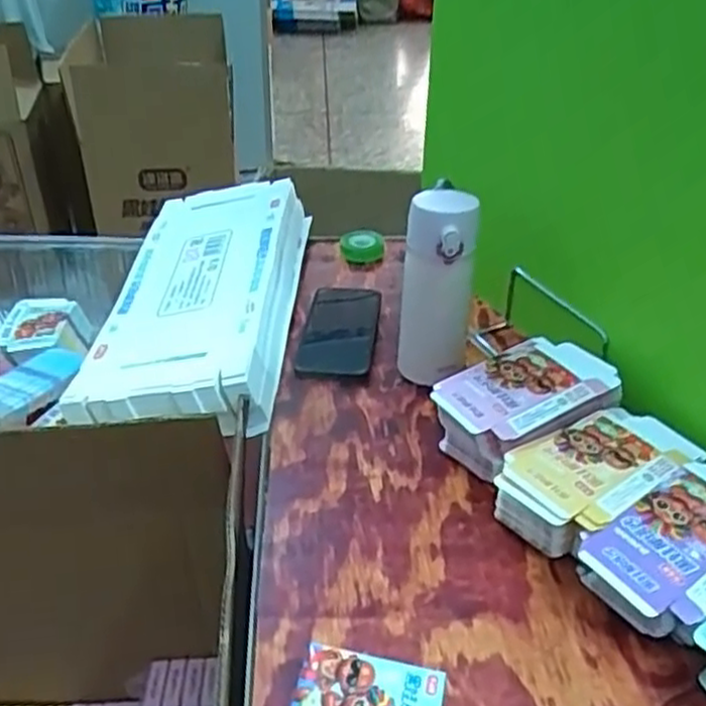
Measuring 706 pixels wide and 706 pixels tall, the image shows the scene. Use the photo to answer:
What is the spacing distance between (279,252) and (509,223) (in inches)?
13.69

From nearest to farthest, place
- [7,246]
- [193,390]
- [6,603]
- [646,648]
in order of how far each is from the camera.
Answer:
1. [646,648]
2. [193,390]
3. [6,603]
4. [7,246]

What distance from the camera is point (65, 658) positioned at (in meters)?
0.943

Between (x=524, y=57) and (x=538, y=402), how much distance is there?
0.445 meters

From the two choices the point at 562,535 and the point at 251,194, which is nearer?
the point at 562,535

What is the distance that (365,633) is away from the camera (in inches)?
21.01

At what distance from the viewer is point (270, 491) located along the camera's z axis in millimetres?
658

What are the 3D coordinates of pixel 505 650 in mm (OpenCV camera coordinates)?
(106, 207, 525)

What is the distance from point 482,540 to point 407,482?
0.280ft

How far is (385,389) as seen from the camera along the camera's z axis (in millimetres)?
758

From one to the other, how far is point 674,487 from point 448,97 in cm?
54.7

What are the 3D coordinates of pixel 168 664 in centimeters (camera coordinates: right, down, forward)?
(-23.6, 39.8, 96.7)

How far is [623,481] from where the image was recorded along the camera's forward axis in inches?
22.67

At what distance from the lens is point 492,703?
49.3 cm

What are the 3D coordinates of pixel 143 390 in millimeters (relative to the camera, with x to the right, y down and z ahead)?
(-193, 35, 697)

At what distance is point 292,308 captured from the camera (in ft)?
2.804

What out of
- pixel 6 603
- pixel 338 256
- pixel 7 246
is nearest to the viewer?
pixel 6 603

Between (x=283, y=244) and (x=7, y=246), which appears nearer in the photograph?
(x=283, y=244)

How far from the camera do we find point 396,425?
0.716 m

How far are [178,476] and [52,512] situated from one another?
12.7cm

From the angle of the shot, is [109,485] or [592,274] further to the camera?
[592,274]

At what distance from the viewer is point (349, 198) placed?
4.775ft

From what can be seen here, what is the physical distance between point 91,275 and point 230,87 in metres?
0.813
